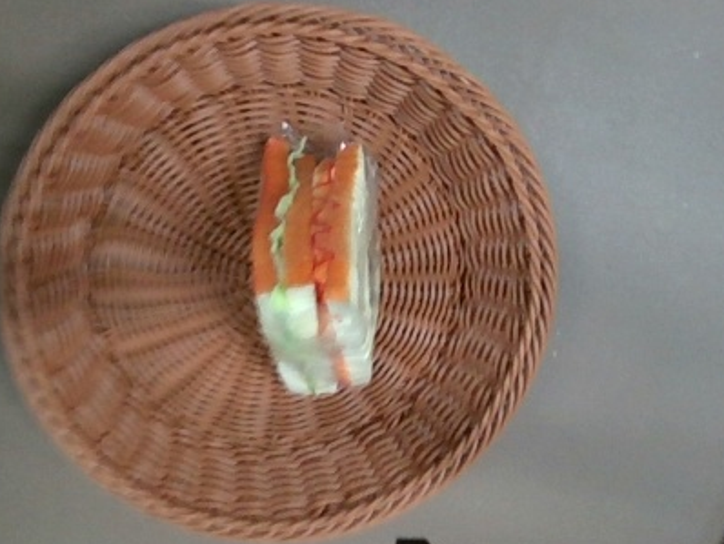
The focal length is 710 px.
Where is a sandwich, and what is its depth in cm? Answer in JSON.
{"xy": [315, 253], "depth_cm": 29.9}
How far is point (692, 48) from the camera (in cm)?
40.4
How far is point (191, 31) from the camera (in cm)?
33.5
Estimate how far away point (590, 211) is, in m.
0.42
